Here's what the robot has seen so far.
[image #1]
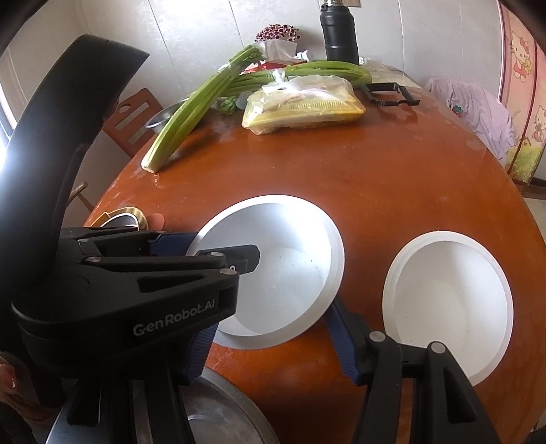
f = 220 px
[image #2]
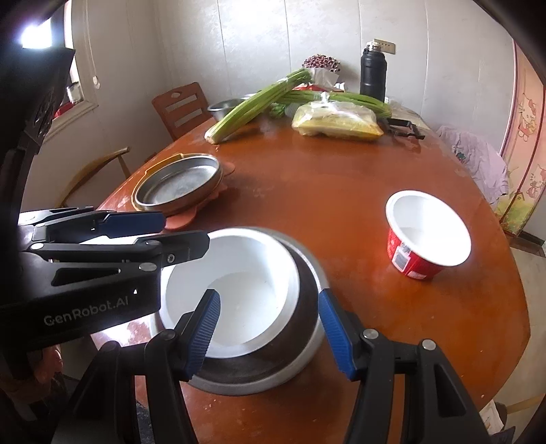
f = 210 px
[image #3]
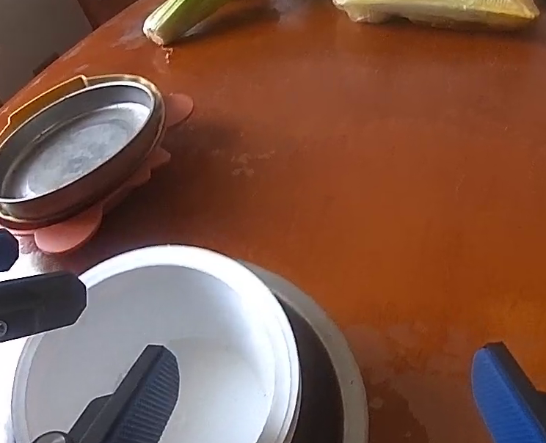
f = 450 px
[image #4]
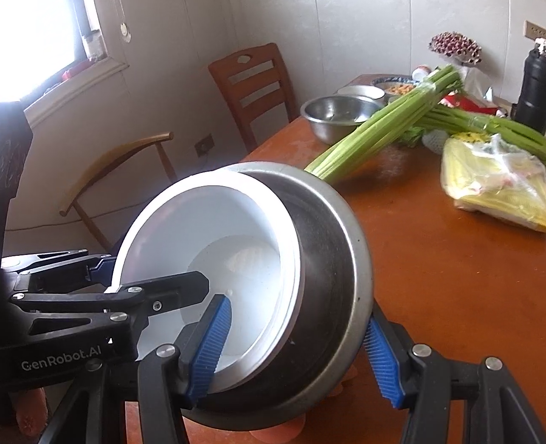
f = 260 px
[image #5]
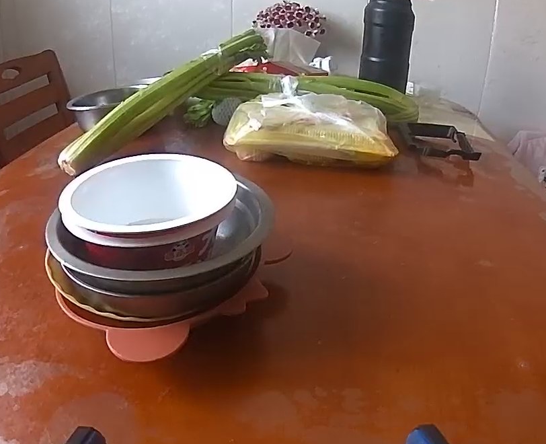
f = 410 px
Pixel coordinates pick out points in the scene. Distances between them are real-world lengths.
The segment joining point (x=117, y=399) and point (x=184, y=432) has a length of 5 cm.
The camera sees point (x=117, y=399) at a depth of 21 cm.
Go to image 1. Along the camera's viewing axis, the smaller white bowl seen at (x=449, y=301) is 13 cm out.
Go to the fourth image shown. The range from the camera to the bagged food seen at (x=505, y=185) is 25 cm.
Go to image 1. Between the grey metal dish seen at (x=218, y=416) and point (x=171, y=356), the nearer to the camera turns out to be point (x=171, y=356).
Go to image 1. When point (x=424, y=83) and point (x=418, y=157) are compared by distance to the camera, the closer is point (x=418, y=157).
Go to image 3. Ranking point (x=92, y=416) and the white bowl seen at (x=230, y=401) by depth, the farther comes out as the white bowl seen at (x=230, y=401).
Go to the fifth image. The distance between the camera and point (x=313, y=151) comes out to 50 cm.
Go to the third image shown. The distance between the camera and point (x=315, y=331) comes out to 16 cm.
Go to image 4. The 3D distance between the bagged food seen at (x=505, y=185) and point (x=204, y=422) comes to 42 cm.
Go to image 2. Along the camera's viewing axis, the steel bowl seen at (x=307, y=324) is 13 cm out.
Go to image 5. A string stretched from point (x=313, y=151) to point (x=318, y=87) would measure 21 cm.
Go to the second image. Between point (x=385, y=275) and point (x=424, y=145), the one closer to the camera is point (x=385, y=275).
